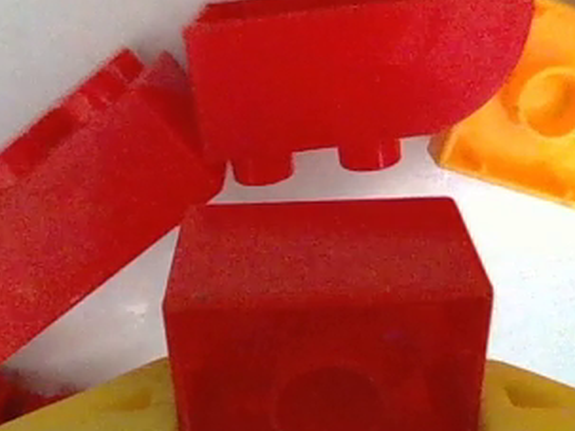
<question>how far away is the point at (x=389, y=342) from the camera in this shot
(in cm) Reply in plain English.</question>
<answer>The distance from the camera to the point at (x=389, y=342) is 7.2 cm.</answer>
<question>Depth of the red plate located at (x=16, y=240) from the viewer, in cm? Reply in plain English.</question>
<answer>Relative to the camera, the red plate located at (x=16, y=240) sits at a depth of 10.8 cm.</answer>
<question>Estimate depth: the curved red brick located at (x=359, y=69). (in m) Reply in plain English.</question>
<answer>The curved red brick located at (x=359, y=69) is at a depth of 0.098 m.</answer>
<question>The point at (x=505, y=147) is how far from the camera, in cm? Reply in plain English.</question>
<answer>The estimated depth of the point at (x=505, y=147) from the camera is 12.7 cm.</answer>
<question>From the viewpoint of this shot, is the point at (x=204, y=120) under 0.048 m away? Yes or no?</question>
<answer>no</answer>
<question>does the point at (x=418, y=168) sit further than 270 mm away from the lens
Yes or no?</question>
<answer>no</answer>
